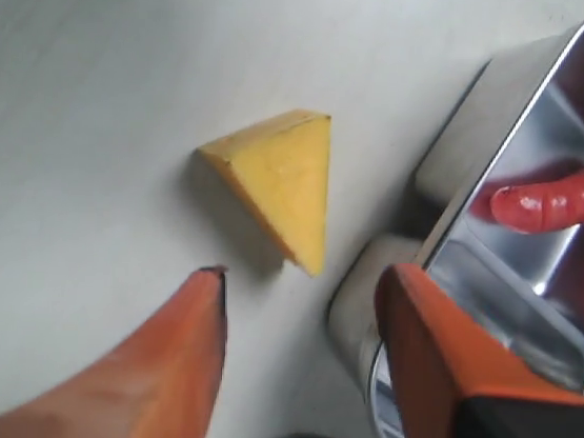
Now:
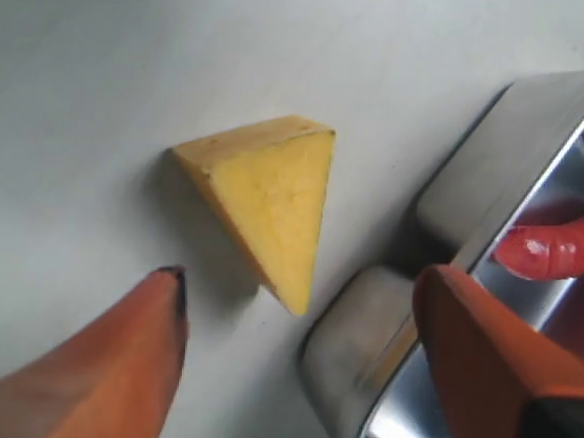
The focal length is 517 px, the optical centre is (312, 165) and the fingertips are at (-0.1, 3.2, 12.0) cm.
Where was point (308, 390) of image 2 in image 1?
[335, 345]
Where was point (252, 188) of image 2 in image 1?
[266, 170]
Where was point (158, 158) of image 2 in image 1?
[187, 158]
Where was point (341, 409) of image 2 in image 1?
[359, 352]
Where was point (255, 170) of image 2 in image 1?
[266, 154]
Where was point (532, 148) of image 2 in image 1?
[503, 115]
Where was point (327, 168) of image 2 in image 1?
[327, 148]
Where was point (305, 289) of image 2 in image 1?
[320, 252]
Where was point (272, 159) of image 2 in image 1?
[279, 144]
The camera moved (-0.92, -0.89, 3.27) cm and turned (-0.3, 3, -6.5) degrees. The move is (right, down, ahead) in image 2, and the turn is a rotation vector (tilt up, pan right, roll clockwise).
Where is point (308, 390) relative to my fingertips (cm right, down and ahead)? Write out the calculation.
In image 1: (335, 345)
Lens distortion: small
Without the rotation = (335, 345) rotated by (0.3, -3, 6.5) degrees = (288, 342)
Disparity in y = 342 - 390 = -48 px
Pixels from centre = 342 - 165 = 177 px
Depth = (focal length · move down - pixels from centre · move ahead) / disparity = (517 · (-0.89) - 177 · 3.27) / (-48) = (-460.13 - 578.79) / (-48) = -1038.92 / (-48) = 21.6 cm
Right of the camera ≈ -0.1 cm
Down from the camera ≈ 9.3 cm
Offset = (right, down, depth) - fingertips = (-0.1, 9.3, 21.6) - (-0.1, 3.2, 12.0) = (0.0, 6.1, 9.6) cm
Between the fingers? no
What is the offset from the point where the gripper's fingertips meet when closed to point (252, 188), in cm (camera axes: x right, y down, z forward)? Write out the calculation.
In image 1: (266, 170)
Lens distortion: small
Without the rotation = (266, 170) rotated by (0.3, -3, 6.5) degrees = (239, 161)
Disparity in y = 161 - 188 = -27 px
Pixels from centre = 161 - 165 = -4 px
Depth = (focal length · move down - pixels from centre · move ahead) / disparity = (517 · (-0.89) - (-4) · 3.27) / (-27) = (-460.13 - (-13.08)) / (-27) = -447.05 / (-27) = 16.6 cm
Right of the camera = (x - centre x) · depth / focal length = (252 - 312) · 16.6 / 517 = -1.9 cm
Down from the camera = (y - centre y) · depth / focal length = (188 - 165) · 16.6 / 517 = 0.7 cm
Offset = (right, down, depth) - fingertips = (-1.9, 0.7, 16.6) - (-0.1, 3.2, 12.0) = (-1.8, -2.5, 4.6) cm
Between the fingers? no
